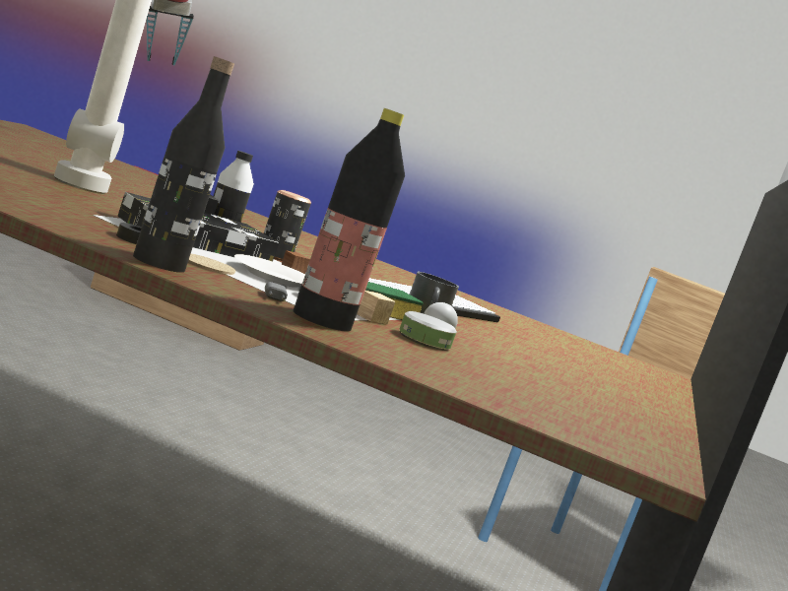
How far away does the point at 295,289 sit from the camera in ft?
5.41

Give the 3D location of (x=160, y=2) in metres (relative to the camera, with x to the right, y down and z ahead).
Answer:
(-0.519, -0.651, 2.283)

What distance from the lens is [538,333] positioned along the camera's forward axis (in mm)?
2166

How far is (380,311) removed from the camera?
1.60m

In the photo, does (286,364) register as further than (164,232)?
Yes

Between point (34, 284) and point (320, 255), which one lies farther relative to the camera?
point (34, 284)

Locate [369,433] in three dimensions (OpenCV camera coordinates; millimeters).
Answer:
(-81, 465, 3452)

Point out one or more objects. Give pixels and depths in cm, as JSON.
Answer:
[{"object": "bottle", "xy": [354, 228], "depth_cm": 140.7}, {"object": "can", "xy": [427, 331], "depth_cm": 155.0}]

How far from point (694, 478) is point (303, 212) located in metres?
0.89

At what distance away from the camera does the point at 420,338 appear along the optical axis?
1552mm

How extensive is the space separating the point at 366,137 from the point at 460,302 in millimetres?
707

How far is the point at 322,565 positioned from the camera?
2295 millimetres

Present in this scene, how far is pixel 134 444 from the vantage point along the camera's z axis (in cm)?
261.7

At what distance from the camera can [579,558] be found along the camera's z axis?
294.4 cm

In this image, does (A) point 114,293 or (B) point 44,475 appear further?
(A) point 114,293

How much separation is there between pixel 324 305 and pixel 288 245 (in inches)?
19.53

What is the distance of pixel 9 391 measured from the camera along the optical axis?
2.68m

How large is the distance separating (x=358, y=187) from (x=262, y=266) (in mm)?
369
